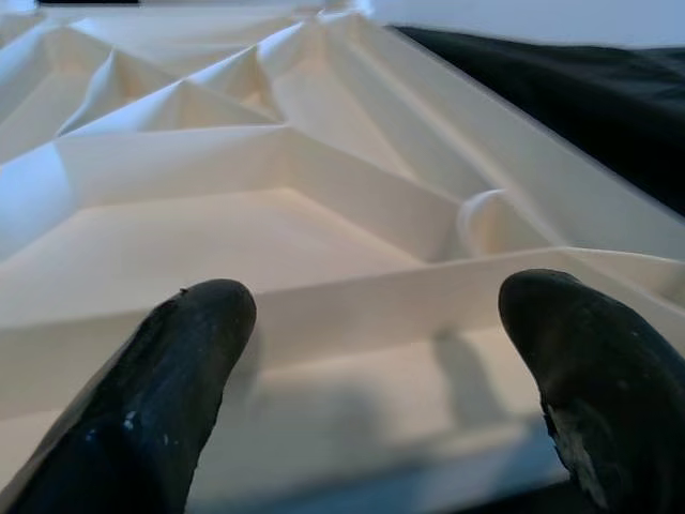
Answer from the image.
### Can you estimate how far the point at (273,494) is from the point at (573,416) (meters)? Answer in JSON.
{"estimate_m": 0.074}

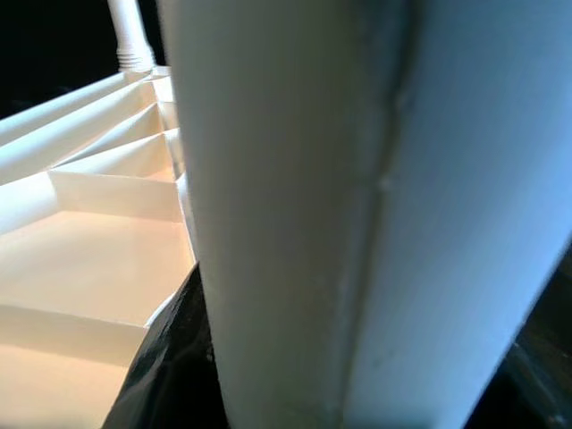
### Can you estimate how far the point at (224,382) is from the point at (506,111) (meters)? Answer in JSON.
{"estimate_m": 0.058}

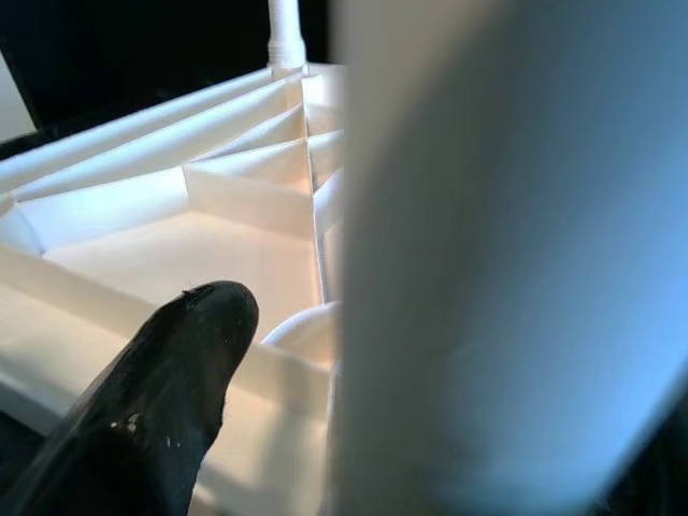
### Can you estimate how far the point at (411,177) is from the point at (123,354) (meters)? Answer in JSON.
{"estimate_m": 0.055}

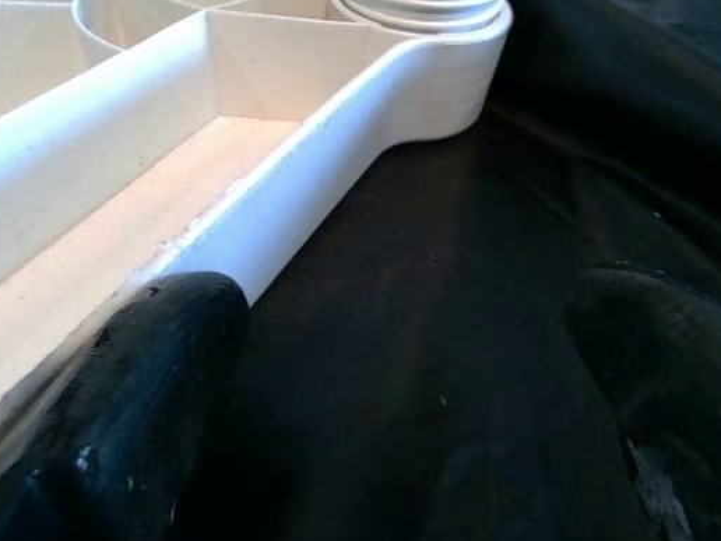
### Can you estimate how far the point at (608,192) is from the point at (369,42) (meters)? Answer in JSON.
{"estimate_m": 0.100}

